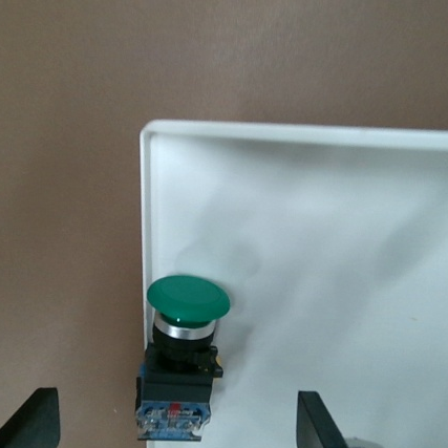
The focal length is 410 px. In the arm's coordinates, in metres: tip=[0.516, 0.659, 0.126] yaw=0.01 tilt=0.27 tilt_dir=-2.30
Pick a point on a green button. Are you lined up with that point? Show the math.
Green button: pixel (180, 353)
Going straight down, the gripper lands at: (193, 369)
Error right in the image ~ -0.005 m
Error up in the image ~ 0.010 m
Image right, in the arm's axes = (cos(yaw), sin(yaw)) = (cos(0.01), sin(0.01)) = (1.000, 0.010)
Image up, in the arm's axes = (-sin(yaw), cos(yaw)) = (-0.010, 1.000)
Move = error right * image right + error up * image up = -0.005 * (1.000, 0.010) + 0.010 * (-0.010, 1.000) = (-0.005, 0.010) m
Target = tip + move = (0.516, 0.659) + (-0.005, 0.010) = (0.511, 0.669) m
Length of the move = sqrt((-0.005)**2 + 0.010**2) = 0.011 m
Lined up (within 0.02 m)? 0.011 < 0.02, so yes
